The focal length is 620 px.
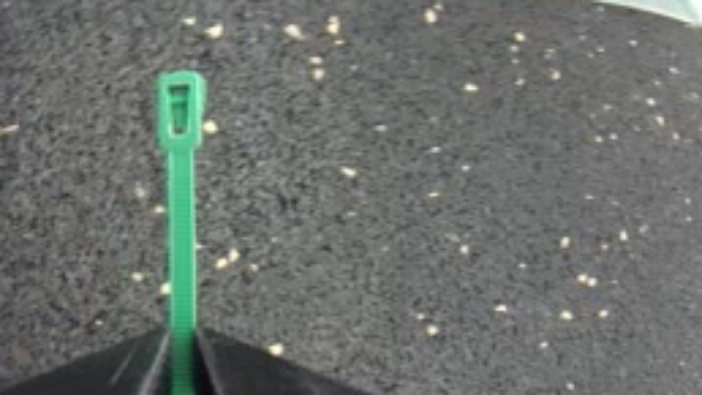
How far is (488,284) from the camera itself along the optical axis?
248mm

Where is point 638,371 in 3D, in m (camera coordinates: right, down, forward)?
(0.146, 0.084, 0.275)

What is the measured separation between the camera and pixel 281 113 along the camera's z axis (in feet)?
0.75

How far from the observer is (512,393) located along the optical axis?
0.794 ft

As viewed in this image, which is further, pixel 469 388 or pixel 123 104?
pixel 469 388

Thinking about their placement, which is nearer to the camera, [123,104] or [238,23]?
[123,104]

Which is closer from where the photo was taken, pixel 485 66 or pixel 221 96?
pixel 221 96

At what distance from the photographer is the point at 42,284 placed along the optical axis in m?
0.18

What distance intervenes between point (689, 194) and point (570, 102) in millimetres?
103

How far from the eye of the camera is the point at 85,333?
0.18m

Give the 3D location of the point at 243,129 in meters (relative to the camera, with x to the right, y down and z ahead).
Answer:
(-0.039, -0.025, 0.221)

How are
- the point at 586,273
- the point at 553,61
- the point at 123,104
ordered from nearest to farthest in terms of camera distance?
the point at 123,104, the point at 586,273, the point at 553,61

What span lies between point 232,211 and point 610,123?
0.21 meters

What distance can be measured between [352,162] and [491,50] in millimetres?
97

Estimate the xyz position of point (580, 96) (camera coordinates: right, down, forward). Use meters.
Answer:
(0.119, -0.049, 0.298)

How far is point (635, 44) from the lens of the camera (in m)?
0.33

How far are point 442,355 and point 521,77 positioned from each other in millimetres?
134

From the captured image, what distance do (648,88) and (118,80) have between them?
28.6 cm

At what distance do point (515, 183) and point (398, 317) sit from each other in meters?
0.08

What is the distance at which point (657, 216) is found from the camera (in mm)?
303

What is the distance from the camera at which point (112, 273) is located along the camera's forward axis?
7.49 inches

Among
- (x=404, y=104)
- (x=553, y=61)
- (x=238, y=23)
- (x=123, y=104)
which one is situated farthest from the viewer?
(x=553, y=61)

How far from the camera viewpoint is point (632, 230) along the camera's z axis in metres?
0.29
